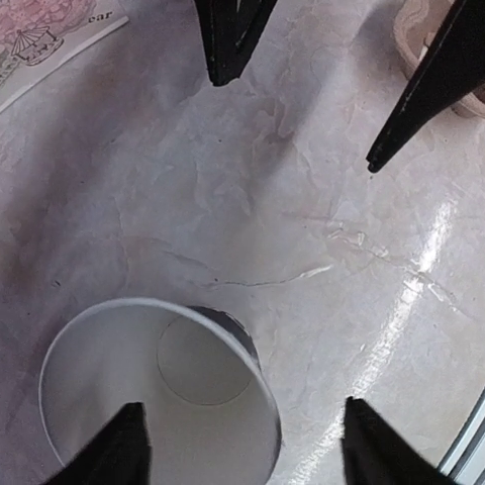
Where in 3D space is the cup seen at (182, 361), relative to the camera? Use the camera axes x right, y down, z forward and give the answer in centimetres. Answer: (-3.7, 7.4, 21.5)
